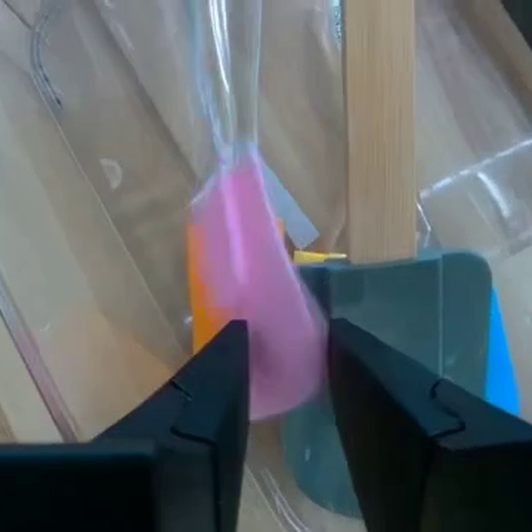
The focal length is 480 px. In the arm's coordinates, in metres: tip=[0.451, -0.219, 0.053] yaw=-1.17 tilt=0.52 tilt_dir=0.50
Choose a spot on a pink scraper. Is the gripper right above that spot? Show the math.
Pink scraper: pixel (260, 319)
Going straight down, the gripper lands at: (297, 345)
Gap right in the picture ~ -0.008 m
Gap up in the picture ~ 0.006 m
Picture right, in the arm's axes = (cos(yaw), sin(yaw)) = (cos(-1.17), sin(-1.17)) = (0.390, -0.921)
Picture up, in the arm's axes = (-sin(yaw), cos(yaw)) = (0.921, 0.390)
Move = gap right * picture right + gap up * picture up = -0.008 * (0.390, -0.921) + 0.006 * (0.921, 0.390) = (0.002, 0.010) m
Target = tip + move = (0.451, -0.219) + (0.002, 0.010) = (0.453, -0.209) m
Length of the move = sqrt(0.002**2 + 0.010**2) = 0.010 m
Lined up (within 0.02 m)? 0.010 < 0.02, so yes
